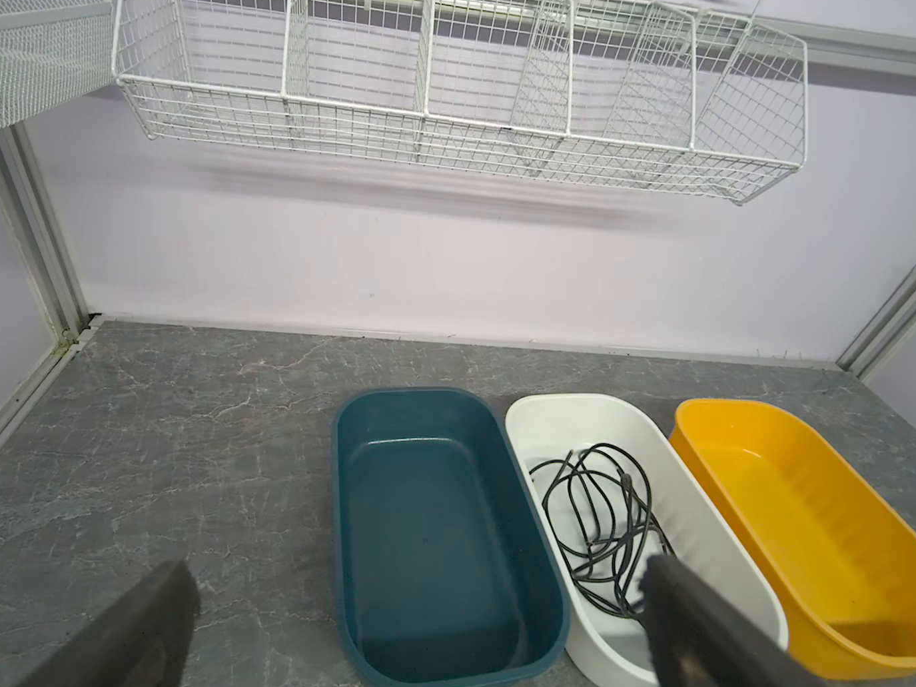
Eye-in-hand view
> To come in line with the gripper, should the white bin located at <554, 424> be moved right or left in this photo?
left
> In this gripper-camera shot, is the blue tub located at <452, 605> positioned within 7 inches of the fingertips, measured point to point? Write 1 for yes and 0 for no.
0
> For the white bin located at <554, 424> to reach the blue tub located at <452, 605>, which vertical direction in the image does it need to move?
down
